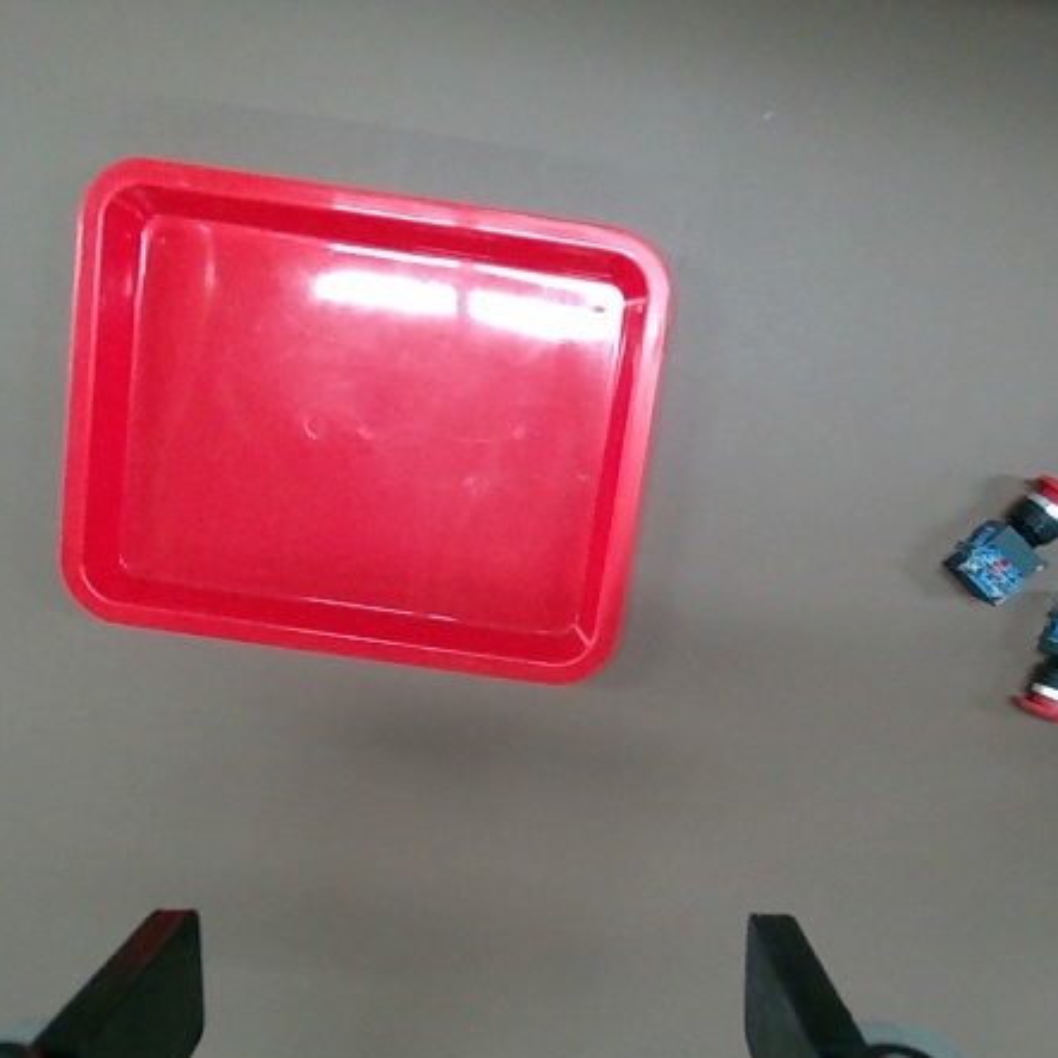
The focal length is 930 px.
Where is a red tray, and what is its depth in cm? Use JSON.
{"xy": [366, 407], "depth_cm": 55.5}
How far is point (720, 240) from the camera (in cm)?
54.1
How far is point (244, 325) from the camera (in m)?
0.55
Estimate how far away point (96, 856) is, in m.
0.60
